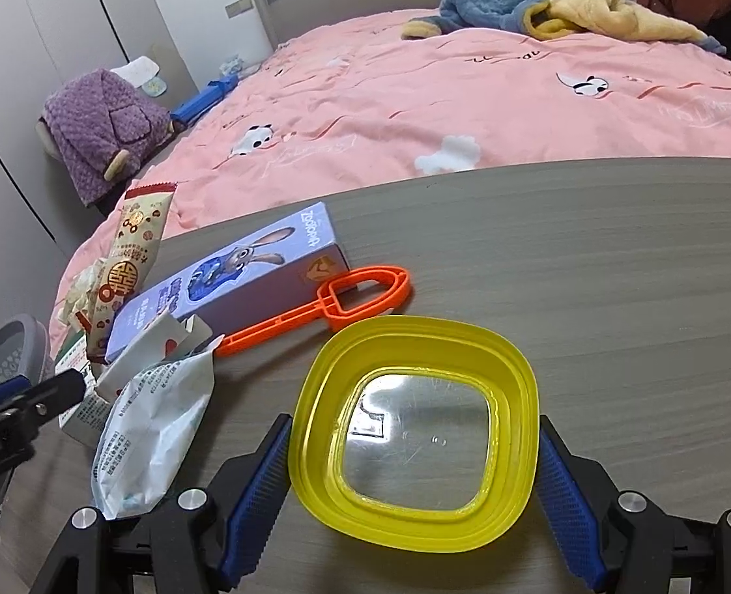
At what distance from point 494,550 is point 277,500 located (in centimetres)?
7.1

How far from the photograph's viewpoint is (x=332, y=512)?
0.341 feet

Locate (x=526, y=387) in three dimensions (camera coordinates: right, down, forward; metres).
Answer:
(0.048, 0.027, 0.110)

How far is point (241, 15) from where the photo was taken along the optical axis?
188.5 centimetres

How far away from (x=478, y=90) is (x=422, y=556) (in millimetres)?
566

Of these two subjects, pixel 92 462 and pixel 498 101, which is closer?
pixel 92 462

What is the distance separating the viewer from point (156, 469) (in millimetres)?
142

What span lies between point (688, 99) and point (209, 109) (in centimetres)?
172.1

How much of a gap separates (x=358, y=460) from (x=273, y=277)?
0.313 ft

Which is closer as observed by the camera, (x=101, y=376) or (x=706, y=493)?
(x=706, y=493)

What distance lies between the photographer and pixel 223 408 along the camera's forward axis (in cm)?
18.2

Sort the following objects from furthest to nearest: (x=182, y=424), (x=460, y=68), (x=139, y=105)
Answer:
(x=139, y=105)
(x=460, y=68)
(x=182, y=424)

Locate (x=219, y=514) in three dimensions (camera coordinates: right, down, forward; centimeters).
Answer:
(-3.2, 4.5, 7.1)

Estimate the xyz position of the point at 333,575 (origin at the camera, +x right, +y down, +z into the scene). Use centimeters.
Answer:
(-1.4, 9.7, 11.5)

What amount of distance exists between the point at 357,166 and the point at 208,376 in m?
0.354

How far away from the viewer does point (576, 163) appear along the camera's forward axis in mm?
224

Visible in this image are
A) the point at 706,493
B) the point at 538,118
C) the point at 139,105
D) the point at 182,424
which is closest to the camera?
the point at 706,493

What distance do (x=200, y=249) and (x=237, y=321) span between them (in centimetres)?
12.2

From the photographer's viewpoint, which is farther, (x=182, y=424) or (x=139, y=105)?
(x=139, y=105)

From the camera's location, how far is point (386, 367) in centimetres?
13.1

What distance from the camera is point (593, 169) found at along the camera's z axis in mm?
217

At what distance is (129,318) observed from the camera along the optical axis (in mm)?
209

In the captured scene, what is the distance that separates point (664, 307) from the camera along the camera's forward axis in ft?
0.459
